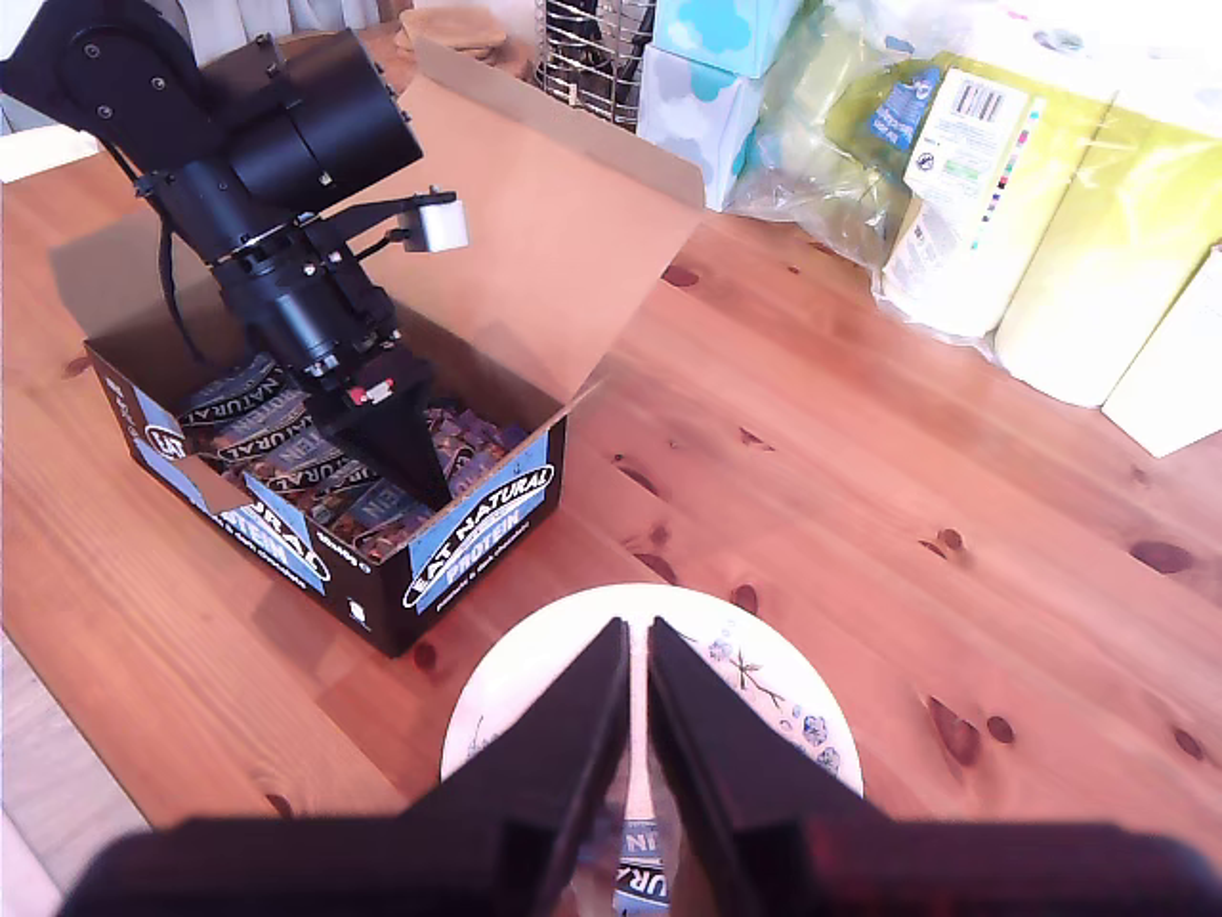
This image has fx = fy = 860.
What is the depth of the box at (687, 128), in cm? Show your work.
Real size ≈ 10.1 cm
Edges: (640, 112), (745, 148)
Apparent size = sqrt((745 - 640)^2 + (148 - 112)^2) = 111 px
Depth = focal length * real size / apparent size = 860 * 10.1 / 111 = 78.3 cm
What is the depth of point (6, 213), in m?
0.694
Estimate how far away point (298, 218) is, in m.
0.389
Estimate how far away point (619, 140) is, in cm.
49.2
